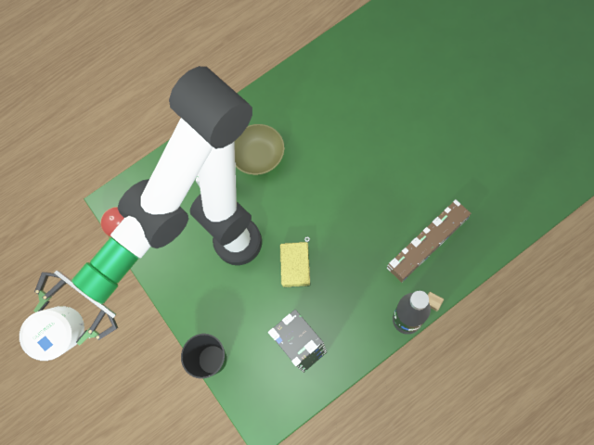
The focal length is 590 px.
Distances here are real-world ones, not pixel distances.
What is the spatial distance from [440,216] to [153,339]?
1.322 metres

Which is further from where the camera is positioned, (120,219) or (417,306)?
(120,219)

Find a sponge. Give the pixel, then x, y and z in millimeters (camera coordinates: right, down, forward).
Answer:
(295, 264), at (-3, 89, 1239)

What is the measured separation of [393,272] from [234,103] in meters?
0.588

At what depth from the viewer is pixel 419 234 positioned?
50.02 inches

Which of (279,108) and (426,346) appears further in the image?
(426,346)

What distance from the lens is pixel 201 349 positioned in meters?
1.222

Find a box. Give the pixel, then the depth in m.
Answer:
(428,241), 1.225 m

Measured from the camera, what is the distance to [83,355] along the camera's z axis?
217.0 centimetres

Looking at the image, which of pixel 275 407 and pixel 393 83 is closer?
pixel 275 407

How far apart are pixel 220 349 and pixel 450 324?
44.23 inches

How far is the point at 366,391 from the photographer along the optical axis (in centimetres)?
204.7

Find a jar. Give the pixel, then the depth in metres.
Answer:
(51, 332), 0.876 metres

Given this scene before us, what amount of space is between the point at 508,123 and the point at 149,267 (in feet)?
2.846

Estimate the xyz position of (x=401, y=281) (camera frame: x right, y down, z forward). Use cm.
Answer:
(21.9, 12.4, 123.3)

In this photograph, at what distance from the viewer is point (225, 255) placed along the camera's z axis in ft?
4.119

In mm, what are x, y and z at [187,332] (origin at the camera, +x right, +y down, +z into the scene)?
(-231, 233, 1247)

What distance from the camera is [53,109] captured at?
8.223 feet

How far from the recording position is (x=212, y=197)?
3.267 feet

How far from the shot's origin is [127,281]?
224.4cm
